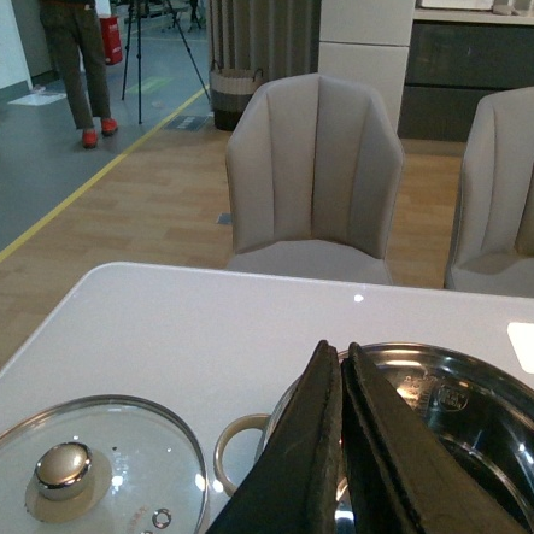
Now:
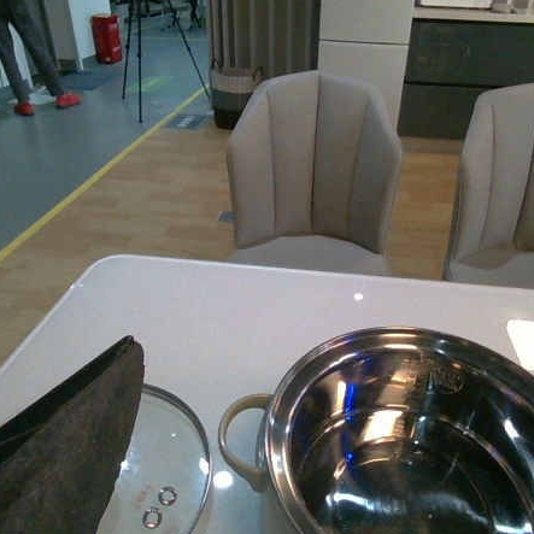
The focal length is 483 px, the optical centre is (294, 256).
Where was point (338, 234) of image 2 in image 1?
[338, 238]
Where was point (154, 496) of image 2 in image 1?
[148, 518]
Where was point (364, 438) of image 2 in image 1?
hidden
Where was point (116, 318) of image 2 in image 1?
[112, 327]
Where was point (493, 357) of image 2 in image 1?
[501, 376]
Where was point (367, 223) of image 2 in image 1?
[367, 228]
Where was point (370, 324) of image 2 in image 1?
[372, 338]
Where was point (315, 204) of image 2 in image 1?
[315, 208]
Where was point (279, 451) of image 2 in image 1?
hidden
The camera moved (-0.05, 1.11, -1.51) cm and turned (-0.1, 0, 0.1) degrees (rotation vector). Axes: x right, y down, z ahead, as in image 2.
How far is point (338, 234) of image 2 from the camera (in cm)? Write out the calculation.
Same point in image 1: (338, 238)
Lens distortion: small
With the camera's turn undone = (338, 238) rotated by (0.1, 0, -0.1) degrees = (338, 237)
Disparity in y = 237 - 234 = 3 px, too small to triangulate
Depth ~ 147.9 cm
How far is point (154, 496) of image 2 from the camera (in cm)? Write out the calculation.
Same point in image 1: (148, 518)
Lens distortion: small
With the camera's turn undone = (148, 518) rotated by (0.1, 0, -0.1) degrees = (149, 517)
Disparity in y = 517 - 496 = 21 px
Pixels from centre = 517 - 256 = 261 px
Depth = (focal length * move down - pixels from centre * move ahead) / disparity = (483 * 1.11 - 261 * (-1.51)) / 21 = (536.13 - (-394.11)) / 21 = 930.24 / 21 = 44.3 cm
